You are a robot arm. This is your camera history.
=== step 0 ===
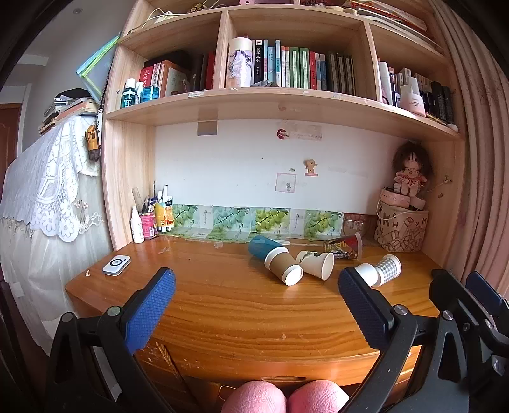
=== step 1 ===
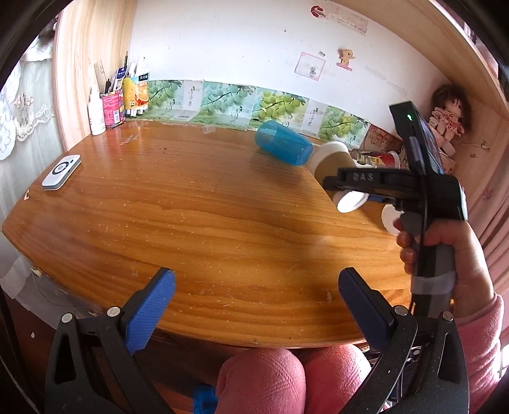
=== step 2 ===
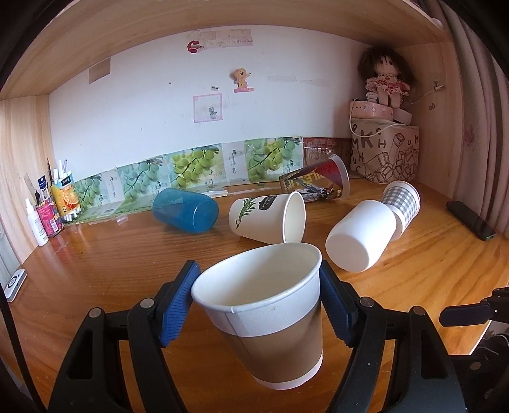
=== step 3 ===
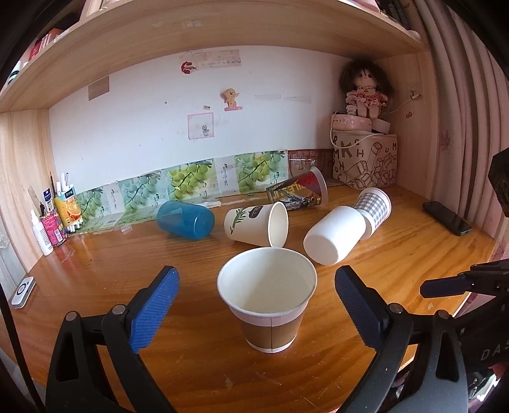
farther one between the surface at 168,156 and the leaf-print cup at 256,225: the surface at 168,156
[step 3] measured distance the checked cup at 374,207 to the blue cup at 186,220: 31.3 centimetres
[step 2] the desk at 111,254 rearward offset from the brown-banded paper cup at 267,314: 18.2 centimetres
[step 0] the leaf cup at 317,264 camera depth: 44.2 centimetres
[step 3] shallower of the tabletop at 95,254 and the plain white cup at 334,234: the plain white cup
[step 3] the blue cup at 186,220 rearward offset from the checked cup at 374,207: 4.3 centimetres
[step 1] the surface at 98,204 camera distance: 21.2 centimetres
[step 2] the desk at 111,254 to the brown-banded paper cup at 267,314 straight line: 30.2 centimetres
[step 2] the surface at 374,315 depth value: 6.1 centimetres
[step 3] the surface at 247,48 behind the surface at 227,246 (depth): 9.3 centimetres
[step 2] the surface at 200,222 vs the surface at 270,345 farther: the surface at 200,222
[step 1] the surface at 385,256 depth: 24.6 centimetres
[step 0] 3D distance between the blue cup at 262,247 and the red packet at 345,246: 24.4 centimetres
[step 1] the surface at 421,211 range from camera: 11.1 centimetres
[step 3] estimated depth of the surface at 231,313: 19.5 centimetres
